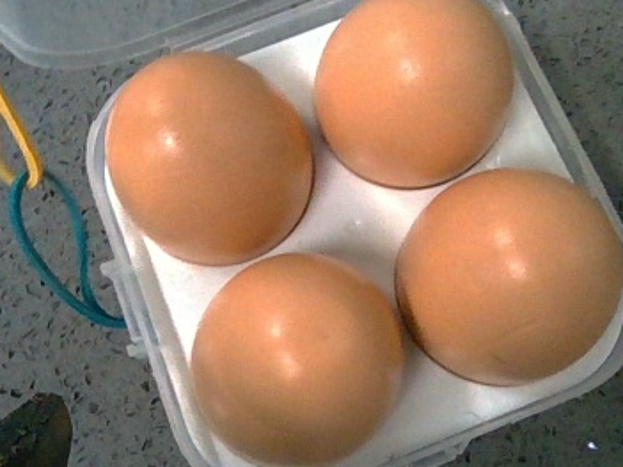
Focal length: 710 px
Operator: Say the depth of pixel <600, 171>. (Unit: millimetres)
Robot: About 190 mm from the camera.
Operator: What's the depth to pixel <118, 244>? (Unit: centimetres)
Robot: Close to 15.2 cm.
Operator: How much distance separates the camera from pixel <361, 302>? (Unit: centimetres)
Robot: Depth: 12.2 cm.
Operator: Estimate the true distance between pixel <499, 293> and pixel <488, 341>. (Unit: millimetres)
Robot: 10 mm
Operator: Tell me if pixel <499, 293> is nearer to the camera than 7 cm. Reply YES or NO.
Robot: NO
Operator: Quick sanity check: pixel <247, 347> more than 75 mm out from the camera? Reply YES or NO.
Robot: YES
